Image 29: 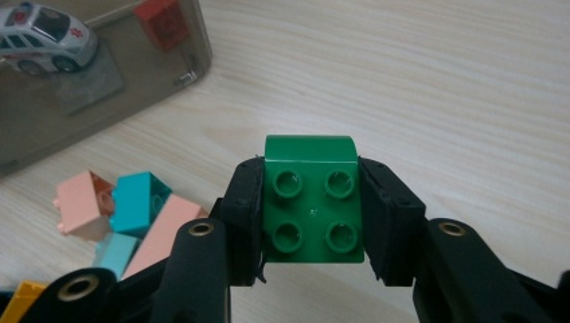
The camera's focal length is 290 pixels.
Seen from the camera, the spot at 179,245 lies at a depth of 6.4 centimetres.
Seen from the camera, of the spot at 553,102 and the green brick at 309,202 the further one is the spot at 553,102.
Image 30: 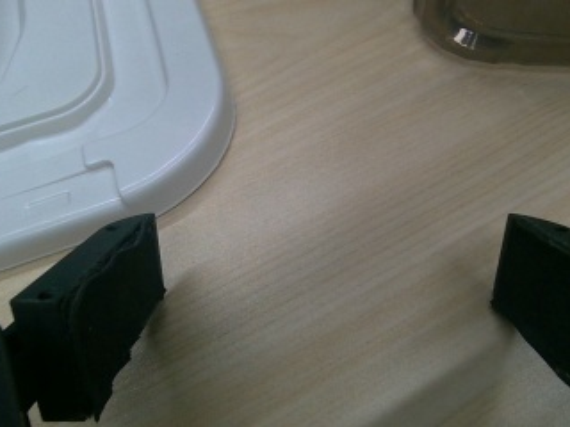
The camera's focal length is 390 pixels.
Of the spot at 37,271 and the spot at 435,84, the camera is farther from the spot at 435,84.
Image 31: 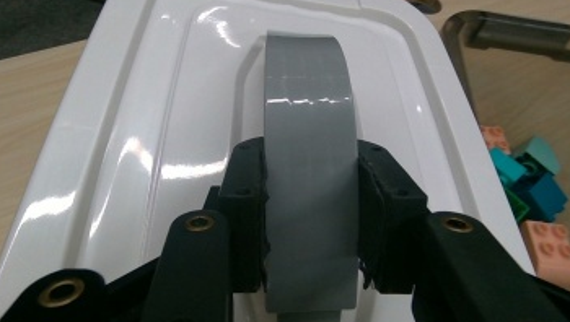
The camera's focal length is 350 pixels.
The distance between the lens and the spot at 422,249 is 7.3 centimetres.
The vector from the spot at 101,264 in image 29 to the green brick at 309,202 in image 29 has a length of 11.5 centimetres.
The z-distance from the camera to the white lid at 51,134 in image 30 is 12.1 centimetres.
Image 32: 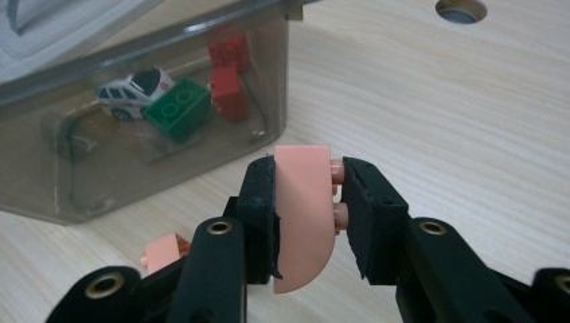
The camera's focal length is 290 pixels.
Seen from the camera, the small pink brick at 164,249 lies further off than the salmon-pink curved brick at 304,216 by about 8.1 centimetres.
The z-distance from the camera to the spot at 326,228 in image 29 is 9.3 centimetres.
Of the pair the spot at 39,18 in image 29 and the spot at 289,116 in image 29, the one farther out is the spot at 289,116 in image 29.
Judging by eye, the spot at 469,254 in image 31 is 6.3 centimetres from the camera.
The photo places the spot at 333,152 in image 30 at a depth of 12.3 centimetres.
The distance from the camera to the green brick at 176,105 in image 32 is 15.8 centimetres.
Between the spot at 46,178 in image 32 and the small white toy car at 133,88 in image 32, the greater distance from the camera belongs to the spot at 46,178 in image 32.
